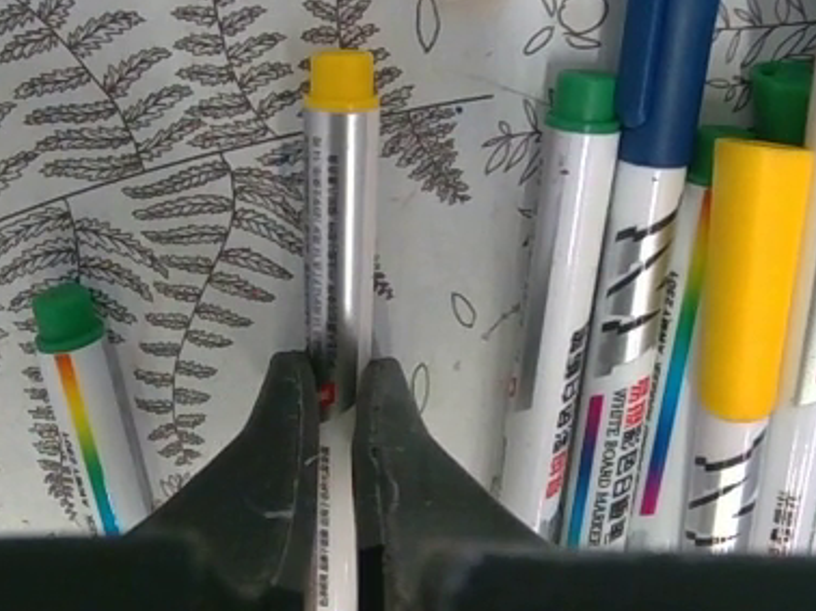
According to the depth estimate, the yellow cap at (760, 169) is 12cm from the camera.
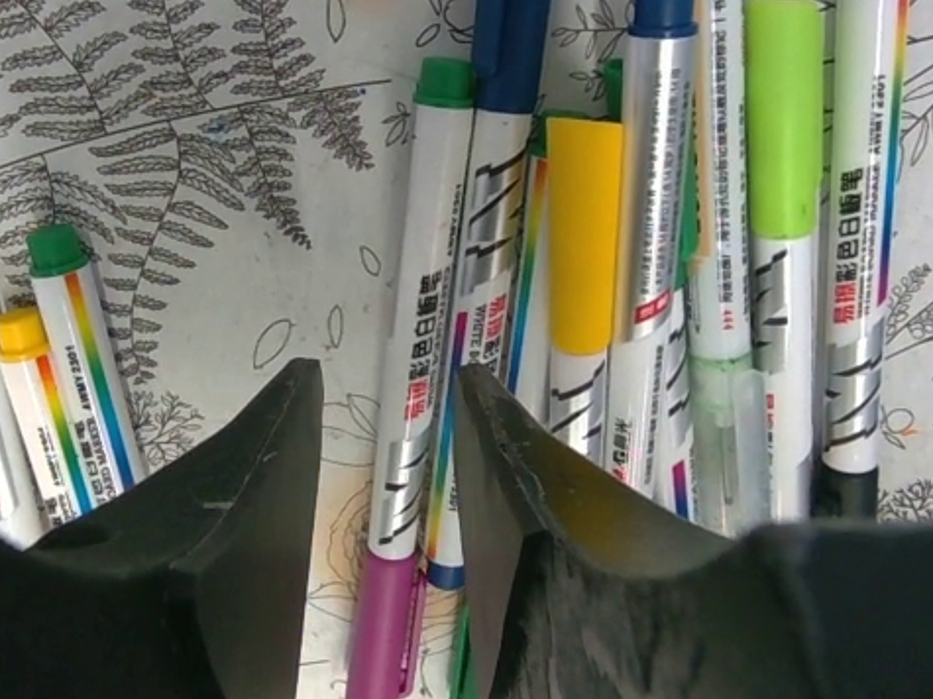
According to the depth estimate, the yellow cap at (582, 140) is 13cm from the camera.
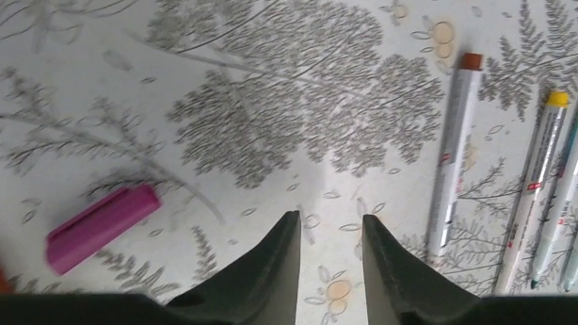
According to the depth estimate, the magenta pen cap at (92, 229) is 14cm from the camera.
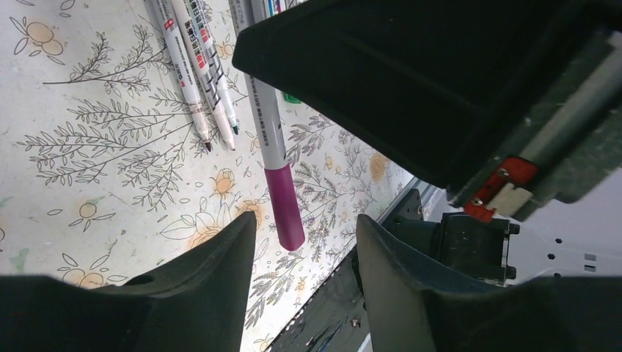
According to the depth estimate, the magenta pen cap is 14cm from the camera.
